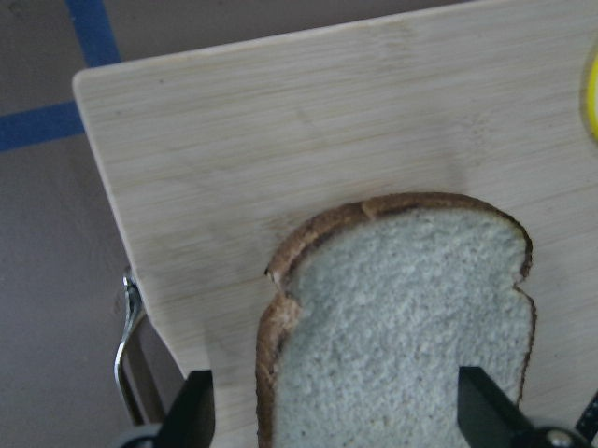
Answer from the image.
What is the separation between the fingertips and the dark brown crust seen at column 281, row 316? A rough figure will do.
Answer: Distance is 4 centimetres.
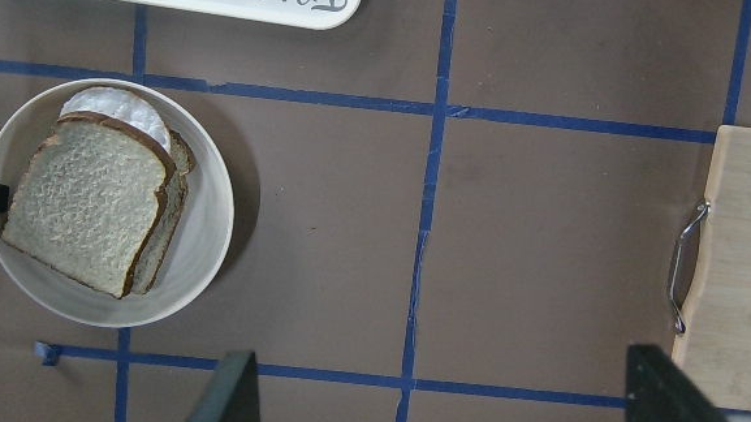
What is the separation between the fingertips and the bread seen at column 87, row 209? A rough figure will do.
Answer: Distance is 39 centimetres.
